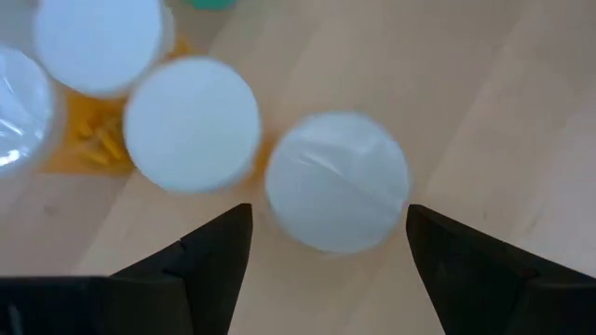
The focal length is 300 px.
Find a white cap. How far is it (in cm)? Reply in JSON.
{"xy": [191, 116], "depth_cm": 9.8}
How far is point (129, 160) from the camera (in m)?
0.158
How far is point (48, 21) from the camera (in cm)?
10.1
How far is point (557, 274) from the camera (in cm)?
6.1
